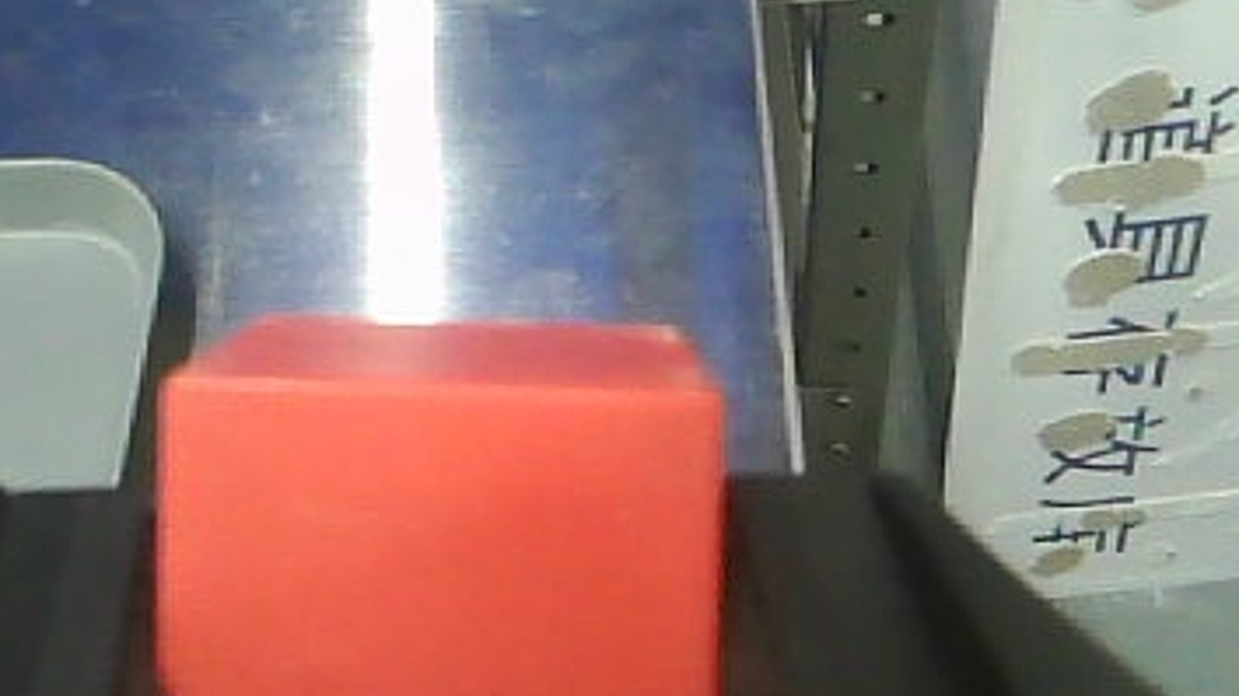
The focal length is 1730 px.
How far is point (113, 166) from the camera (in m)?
0.43
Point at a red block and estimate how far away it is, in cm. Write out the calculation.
Position in the image: (439, 564)
Edge pixels: (157, 630), (714, 637)
Size in pixels = sqrt((714 - 157)**2 + (637 - 630)**2) = 557 px
Actual size ~ 3.2 cm
Distance = focal length * actual size / size in pixels = 1730 * 3.2 / 557 = 9.9 cm
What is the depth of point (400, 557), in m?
0.10
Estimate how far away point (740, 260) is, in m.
0.39
